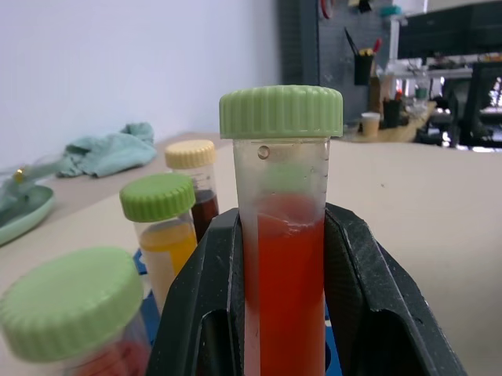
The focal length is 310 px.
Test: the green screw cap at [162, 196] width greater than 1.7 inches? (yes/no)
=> No.
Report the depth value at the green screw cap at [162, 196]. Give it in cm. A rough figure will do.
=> 14 centimeters.
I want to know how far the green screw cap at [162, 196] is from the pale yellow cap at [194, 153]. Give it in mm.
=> 68 millimeters.
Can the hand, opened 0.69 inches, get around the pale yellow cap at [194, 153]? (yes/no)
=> No.
